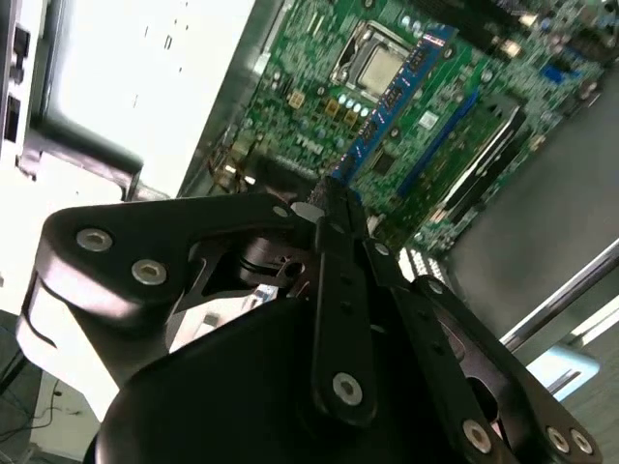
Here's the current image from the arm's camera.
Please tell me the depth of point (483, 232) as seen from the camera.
The z-distance from the camera to point (483, 232) is 14.5in.
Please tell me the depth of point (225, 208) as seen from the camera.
The z-distance from the camera to point (225, 208) is 4.1in.
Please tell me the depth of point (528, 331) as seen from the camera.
The z-distance from the camera to point (528, 331) is 10.1in.
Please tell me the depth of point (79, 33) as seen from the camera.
The z-distance from the camera to point (79, 33) is 7.0in.
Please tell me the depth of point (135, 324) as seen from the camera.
The z-distance from the camera to point (135, 324) is 2.8in.
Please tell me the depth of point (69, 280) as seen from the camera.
The z-distance from the camera to point (69, 280) is 2.7in.
